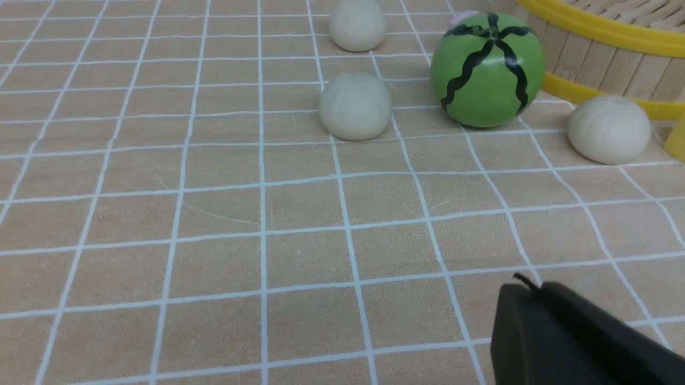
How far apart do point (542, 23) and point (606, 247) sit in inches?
7.32

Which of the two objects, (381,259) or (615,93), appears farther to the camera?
(615,93)

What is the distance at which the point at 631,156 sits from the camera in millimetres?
321

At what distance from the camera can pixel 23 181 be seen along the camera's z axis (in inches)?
11.51

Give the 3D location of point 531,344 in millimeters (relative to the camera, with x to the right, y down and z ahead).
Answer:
(33, 26, 87)

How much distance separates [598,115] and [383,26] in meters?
0.192

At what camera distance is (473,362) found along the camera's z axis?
222 mm

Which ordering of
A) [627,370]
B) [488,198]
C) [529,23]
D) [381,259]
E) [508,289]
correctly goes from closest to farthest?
[627,370]
[508,289]
[381,259]
[488,198]
[529,23]

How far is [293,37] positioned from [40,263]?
0.925 feet

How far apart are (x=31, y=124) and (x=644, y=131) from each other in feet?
1.338

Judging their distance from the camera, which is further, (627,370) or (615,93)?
(615,93)

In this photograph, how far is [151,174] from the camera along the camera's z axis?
0.301m

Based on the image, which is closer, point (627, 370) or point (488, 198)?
point (627, 370)

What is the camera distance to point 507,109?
31.8 cm

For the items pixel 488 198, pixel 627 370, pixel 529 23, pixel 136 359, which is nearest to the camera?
pixel 627 370

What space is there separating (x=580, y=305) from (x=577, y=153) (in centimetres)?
26.5

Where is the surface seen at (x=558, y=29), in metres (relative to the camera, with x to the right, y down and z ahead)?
(0.158, -0.126, 0.360)

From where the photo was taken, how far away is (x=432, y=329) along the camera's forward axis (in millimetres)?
233

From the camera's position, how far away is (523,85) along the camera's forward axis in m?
0.306

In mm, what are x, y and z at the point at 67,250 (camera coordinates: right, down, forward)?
(-147, 28, 257)

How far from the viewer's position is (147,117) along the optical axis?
342 mm

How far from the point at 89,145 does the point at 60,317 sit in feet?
0.432

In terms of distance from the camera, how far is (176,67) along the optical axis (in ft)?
1.284
